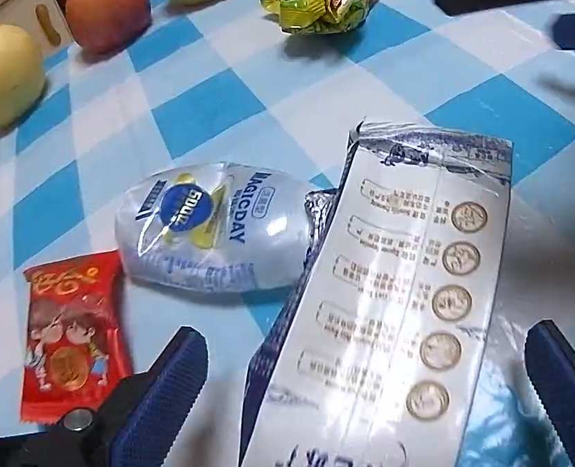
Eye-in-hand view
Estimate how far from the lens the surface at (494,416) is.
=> about 11.2 cm
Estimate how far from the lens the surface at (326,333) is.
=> about 11.4 cm
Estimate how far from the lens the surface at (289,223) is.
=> about 14.4 cm
